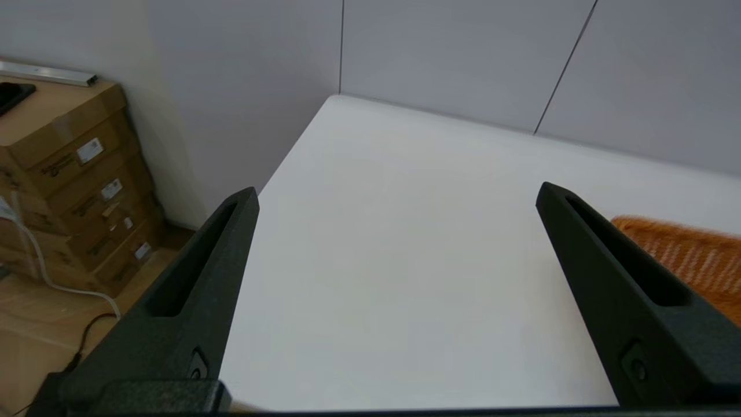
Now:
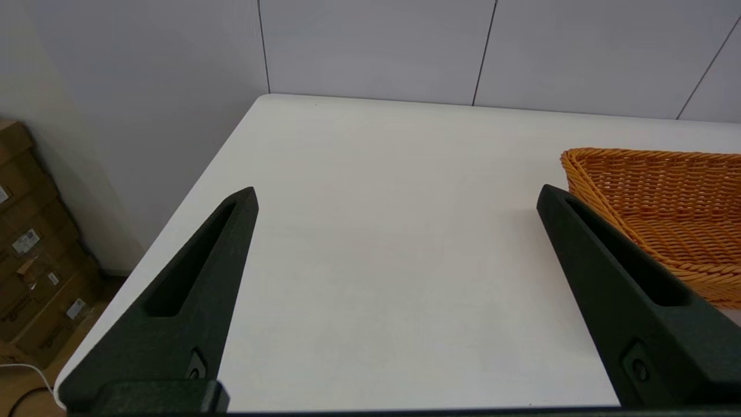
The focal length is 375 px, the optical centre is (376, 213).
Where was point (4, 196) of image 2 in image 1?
[100, 149]
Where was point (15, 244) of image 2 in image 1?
[103, 191]
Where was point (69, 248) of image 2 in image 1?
[143, 198]
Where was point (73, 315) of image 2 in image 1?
[139, 256]
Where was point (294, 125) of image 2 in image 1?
[358, 135]
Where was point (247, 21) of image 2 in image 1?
[329, 25]
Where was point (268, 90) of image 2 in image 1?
[339, 90]
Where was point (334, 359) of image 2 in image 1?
[366, 379]
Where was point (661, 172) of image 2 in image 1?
[713, 251]
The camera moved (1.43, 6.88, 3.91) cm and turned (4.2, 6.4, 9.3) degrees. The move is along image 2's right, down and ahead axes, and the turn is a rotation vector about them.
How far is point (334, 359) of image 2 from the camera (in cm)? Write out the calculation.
Same point in image 1: (366, 379)
Lens distortion: small
Corrected for the turn = (366, 379) rotated by (-4.2, -6.4, -9.3) degrees = (353, 417)
Disparity in y = 417 - 359 = 58 px
Pixels from centre = 417 - 213 = 204 px
Depth = (focal length * move down - pixels from centre * move ahead) / disparity = (375 * 6.88 - 204 * 3.91) / 58 = (2580 - 797.64) / 58 = 1782.36 / 58 = 30.7 cm
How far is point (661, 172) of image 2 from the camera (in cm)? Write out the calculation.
Same point in image 1: (713, 251)
Lens distortion: small
Corrected for the turn = (713, 251) rotated by (-4.2, -6.4, -9.3) degrees = (649, 227)
Disparity in y = 227 - 172 = 55 px
Pixels from centre = 227 - 213 = 14 px
Depth = (focal length * move down - pixels from centre * move ahead) / disparity = (375 * 6.88 - 14 * 3.91) / 55 = (2580 - 54.74) / 55 = 2525.26 / 55 = 45.9 cm
